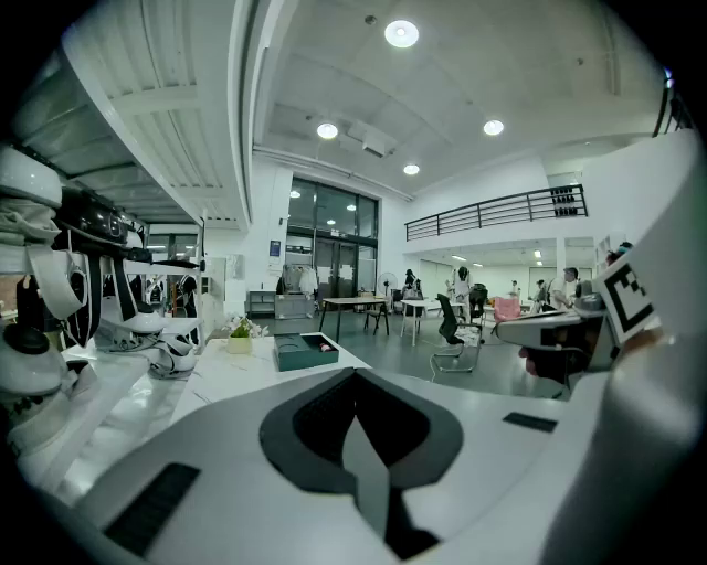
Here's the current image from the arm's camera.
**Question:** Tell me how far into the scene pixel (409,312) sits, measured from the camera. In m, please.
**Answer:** 3.113 meters

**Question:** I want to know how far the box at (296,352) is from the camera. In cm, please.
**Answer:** 61.8 centimeters

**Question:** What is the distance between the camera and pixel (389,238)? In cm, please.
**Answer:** 623.0 centimeters

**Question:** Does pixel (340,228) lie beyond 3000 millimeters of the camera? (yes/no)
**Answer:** Yes

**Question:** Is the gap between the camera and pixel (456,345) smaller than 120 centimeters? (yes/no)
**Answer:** No

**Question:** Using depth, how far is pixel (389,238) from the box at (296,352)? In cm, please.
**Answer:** 621.0 centimeters

